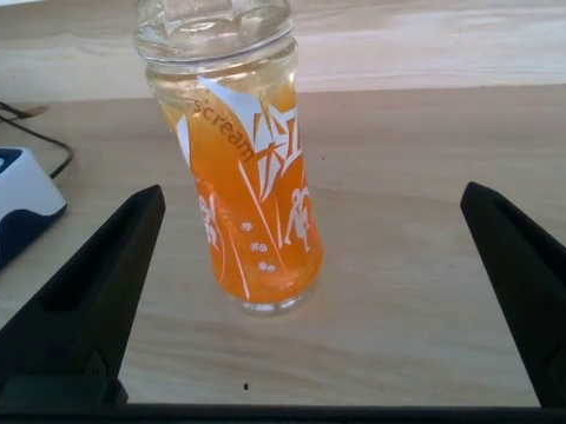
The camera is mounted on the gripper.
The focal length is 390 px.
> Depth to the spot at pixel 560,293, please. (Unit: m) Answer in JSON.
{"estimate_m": 0.077}
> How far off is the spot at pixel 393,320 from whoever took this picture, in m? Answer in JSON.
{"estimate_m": 0.230}
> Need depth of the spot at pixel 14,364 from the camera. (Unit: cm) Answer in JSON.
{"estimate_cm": 6.5}
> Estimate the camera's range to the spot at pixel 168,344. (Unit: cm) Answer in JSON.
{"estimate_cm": 23.9}
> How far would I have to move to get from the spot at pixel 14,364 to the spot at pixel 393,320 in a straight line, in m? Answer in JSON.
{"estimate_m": 0.203}
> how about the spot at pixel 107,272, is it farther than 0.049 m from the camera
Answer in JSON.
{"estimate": true}
